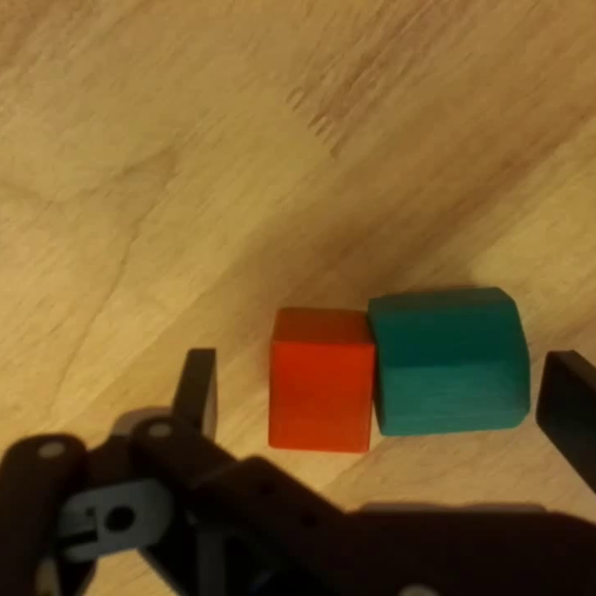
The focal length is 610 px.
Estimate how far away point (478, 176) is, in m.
0.177
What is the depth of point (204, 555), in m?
0.097
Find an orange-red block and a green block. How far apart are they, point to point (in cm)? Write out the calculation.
Orange-red block: pixel (322, 365), depth: about 16.0 cm
Green block: pixel (450, 340), depth: about 15.8 cm
Difference in the image plane: about 3.4 cm
Depth difference = 16.0 - 15.8 = 0.2 cm
Straight-line distance = sqrt(difference in the image plane^2 + depth difference^2) = sqrt(3.4^2 + 0.2^2) = 3.4 cm
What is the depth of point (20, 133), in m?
0.184
